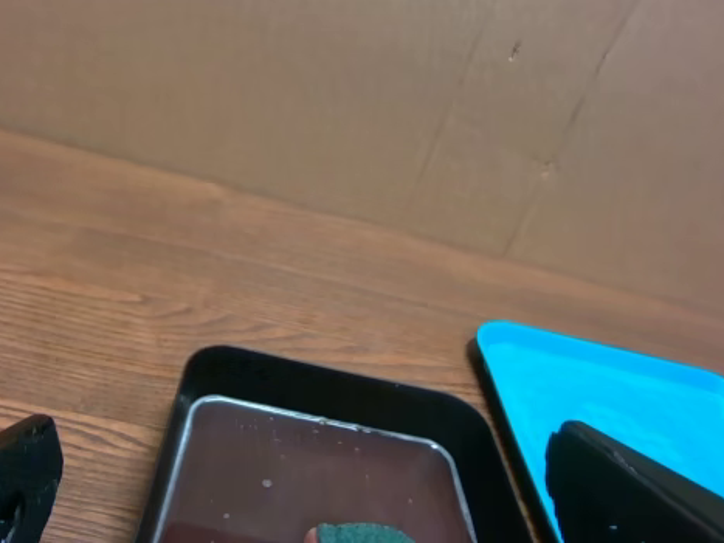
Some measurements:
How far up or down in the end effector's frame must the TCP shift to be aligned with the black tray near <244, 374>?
down: 0.125 meters
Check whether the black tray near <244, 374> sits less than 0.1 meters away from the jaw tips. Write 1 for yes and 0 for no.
0
